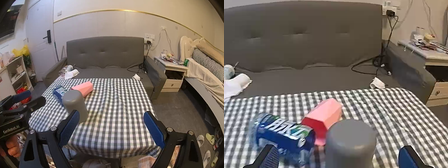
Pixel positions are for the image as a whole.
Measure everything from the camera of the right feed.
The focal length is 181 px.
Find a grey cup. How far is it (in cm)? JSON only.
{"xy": [351, 155], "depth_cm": 21.4}
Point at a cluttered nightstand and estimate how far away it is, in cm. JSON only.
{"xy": [442, 62], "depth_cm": 115.7}
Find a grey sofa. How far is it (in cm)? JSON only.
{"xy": [298, 51], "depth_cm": 114.5}
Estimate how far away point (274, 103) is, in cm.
46.0
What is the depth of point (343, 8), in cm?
110.9
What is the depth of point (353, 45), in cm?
120.8
